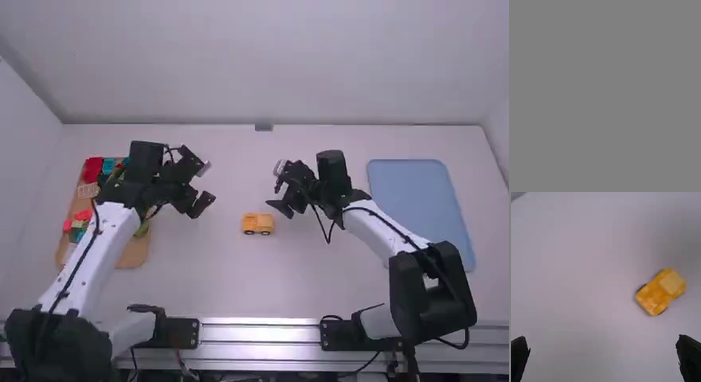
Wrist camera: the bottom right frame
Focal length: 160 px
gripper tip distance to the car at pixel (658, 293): 222 mm.
